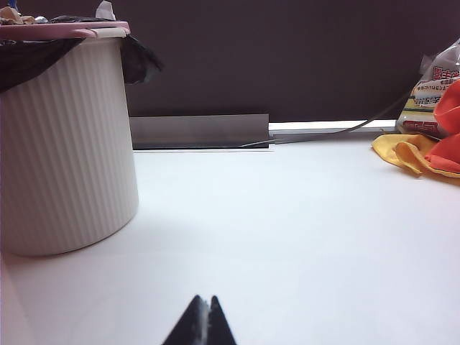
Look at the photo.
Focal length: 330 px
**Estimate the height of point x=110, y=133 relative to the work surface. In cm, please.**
13.7

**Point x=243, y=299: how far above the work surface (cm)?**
0.0

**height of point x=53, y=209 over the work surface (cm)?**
6.8

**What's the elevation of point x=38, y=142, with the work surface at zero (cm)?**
14.8

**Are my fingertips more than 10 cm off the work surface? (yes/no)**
yes

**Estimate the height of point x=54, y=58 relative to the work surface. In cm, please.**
22.9

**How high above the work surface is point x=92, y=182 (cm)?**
8.7

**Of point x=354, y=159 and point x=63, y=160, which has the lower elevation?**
point x=354, y=159

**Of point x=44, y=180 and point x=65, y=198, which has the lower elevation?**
point x=65, y=198

